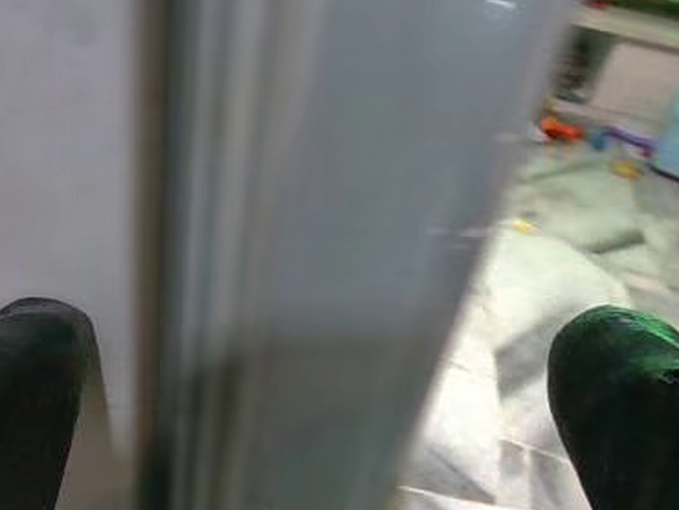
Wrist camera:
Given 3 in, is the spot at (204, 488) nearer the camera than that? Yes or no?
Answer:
no
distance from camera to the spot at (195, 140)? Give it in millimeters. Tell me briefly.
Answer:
The estimated depth of the spot at (195, 140) from the camera is 81 mm.
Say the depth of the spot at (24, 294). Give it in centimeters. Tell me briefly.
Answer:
The spot at (24, 294) appears at a camera distance of 9.1 cm.
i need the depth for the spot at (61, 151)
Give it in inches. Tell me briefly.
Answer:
Measured from the camera, the spot at (61, 151) is 3.2 in away.
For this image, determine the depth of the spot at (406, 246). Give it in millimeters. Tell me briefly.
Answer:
The spot at (406, 246) has a depth from the camera of 88 mm.
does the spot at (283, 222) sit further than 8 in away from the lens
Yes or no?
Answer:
no
